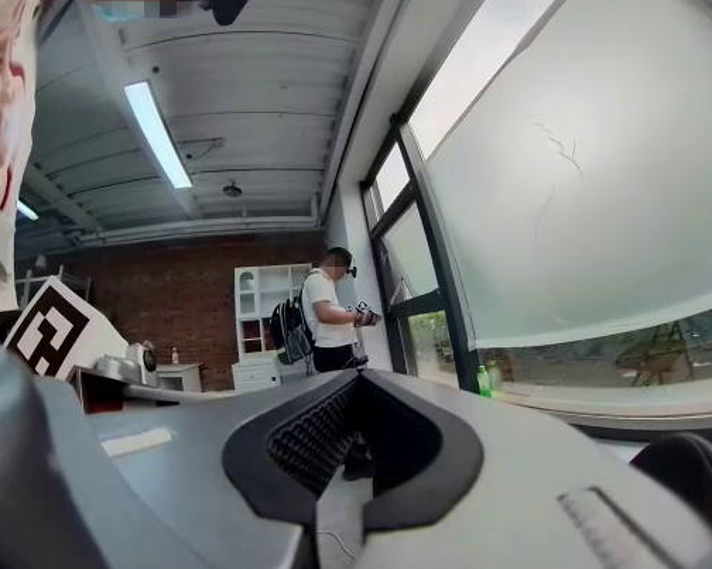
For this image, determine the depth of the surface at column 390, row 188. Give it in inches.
74.1 in.
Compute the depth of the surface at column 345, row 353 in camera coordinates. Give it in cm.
127.6 cm.
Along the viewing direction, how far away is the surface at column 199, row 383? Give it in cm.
222.6 cm.
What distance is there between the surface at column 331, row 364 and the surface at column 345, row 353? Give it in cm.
10.8 cm.
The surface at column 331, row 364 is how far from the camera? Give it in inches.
49.2 in.
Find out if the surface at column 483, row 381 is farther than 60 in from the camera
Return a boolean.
False
